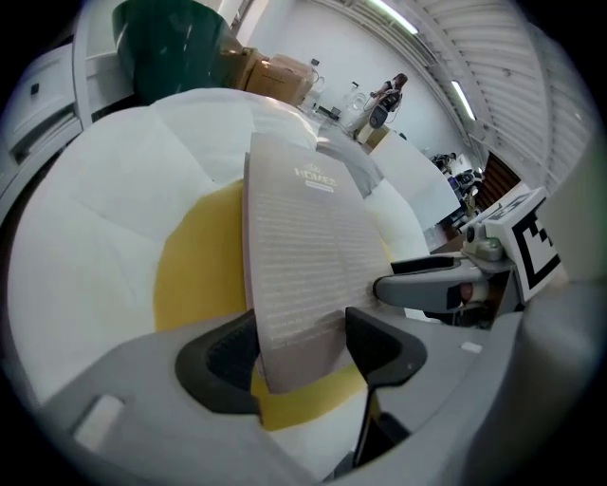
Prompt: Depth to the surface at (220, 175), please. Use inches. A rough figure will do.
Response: 8

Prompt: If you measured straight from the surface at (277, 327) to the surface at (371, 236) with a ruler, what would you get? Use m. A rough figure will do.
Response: 0.11

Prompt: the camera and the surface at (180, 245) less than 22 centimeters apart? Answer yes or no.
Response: yes

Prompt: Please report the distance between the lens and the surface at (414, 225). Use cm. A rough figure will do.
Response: 32

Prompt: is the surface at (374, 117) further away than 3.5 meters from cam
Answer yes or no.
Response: no

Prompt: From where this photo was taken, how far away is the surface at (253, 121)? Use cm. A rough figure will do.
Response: 28

